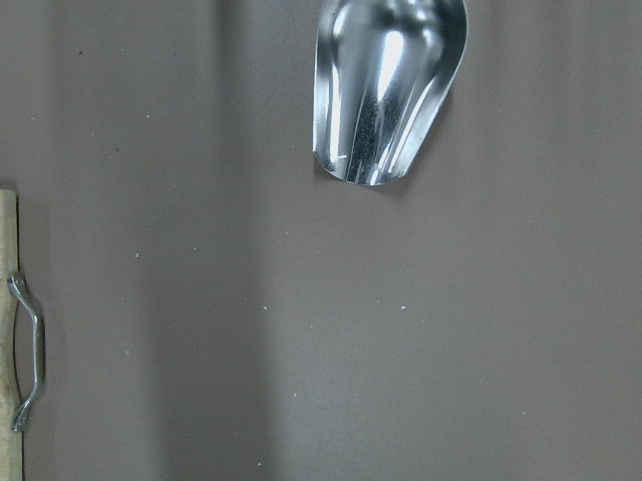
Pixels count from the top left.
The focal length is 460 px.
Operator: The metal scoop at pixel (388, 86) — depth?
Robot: Looks like 317 millimeters.
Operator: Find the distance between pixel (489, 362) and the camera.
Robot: Roughly 345 millimeters from the viewpoint.
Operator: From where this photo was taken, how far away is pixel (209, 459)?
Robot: I'd say 350 millimeters.
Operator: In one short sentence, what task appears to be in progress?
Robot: No task is clearly under way, as the visible items are simply resting in view with nothing seen handling them.
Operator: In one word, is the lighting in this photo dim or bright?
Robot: Dim
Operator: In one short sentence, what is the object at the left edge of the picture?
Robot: It is a pale wooden strip with a bent metal handle attached to it.
